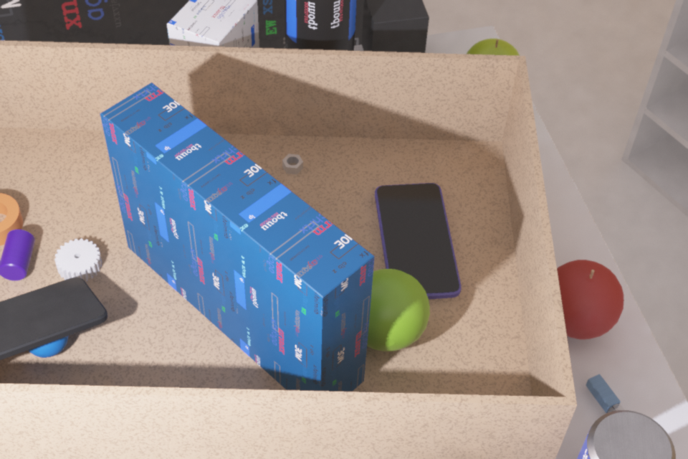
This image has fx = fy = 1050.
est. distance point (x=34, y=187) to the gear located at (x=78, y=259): 5 inches
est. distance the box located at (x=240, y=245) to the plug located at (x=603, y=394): 14 inches
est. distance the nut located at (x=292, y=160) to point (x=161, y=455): 14 inches
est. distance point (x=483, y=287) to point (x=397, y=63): 9 inches
